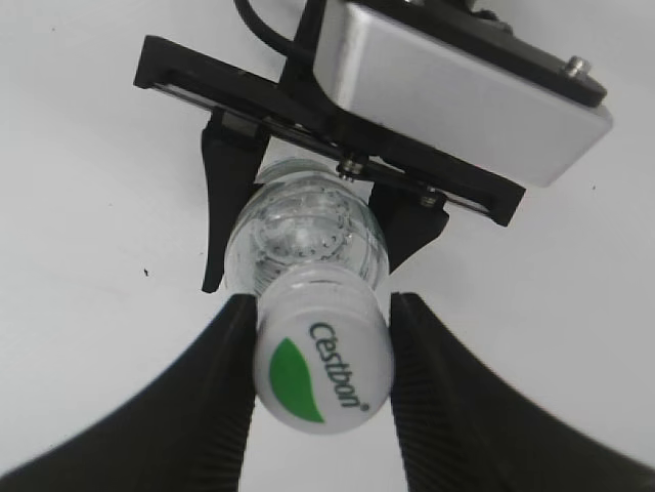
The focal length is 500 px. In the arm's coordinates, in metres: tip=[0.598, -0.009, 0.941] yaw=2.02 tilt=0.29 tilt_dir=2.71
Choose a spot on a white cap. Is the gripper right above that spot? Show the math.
White cap: at (322, 363)
Spot straight below the gripper: (325, 332)
Offset right in the picture: about -0.004 m
Offset up in the picture: about 0.001 m
Picture right, in the arm's axes = (cos(yaw), sin(yaw)) = (cos(2.02), sin(2.02)) = (-0.434, 0.901)
Picture up, in the arm's axes = (-sin(yaw), cos(yaw)) = (-0.901, -0.434)
Move = offset right * picture right + offset up * picture up = -0.004 * (-0.434, 0.901) + 0.001 * (-0.901, -0.434) = (0.001, -0.004) m
New position = tip + move = (0.598, -0.009) + (0.001, -0.004) = (0.599, -0.013) m
Distance to move = sqrt(0.001^2 + (-0.004)^2) = 0.004 m
Lined up (within 0.02 m)? 0.004 < 0.02, so yes
